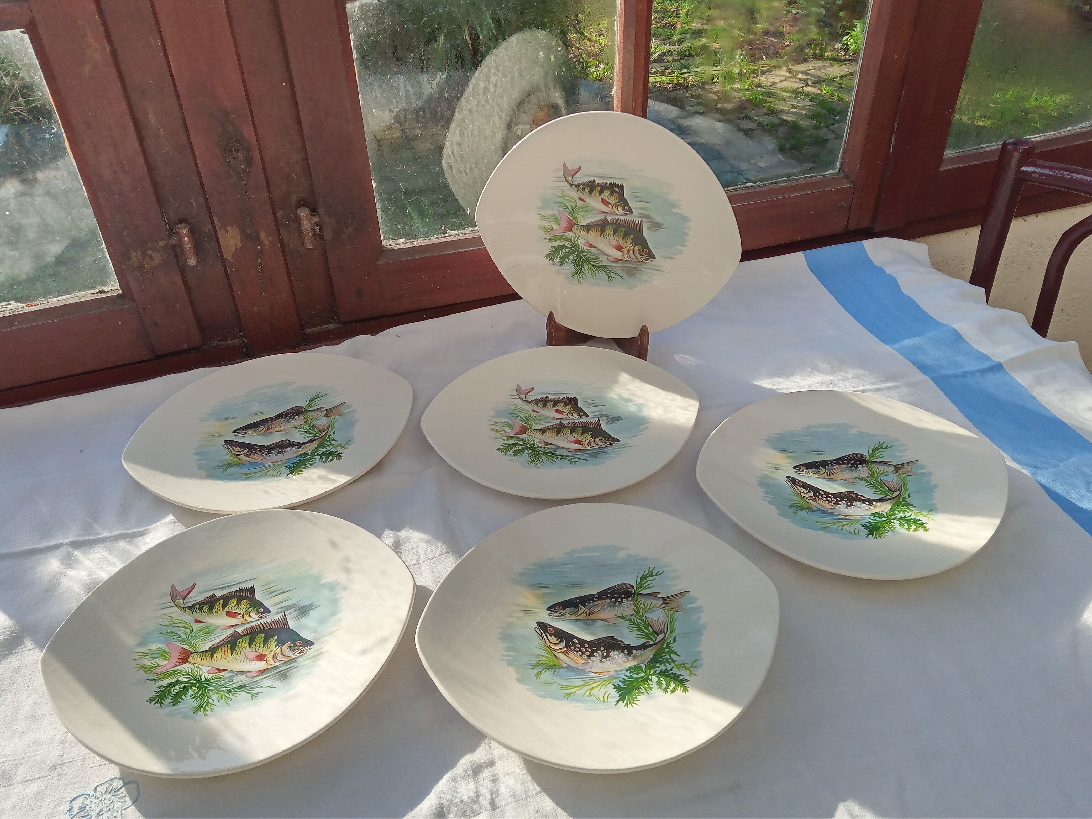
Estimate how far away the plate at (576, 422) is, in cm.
78.0
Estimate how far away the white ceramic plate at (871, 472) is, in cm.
71.1
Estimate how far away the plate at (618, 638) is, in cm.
60.1
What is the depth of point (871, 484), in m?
0.701
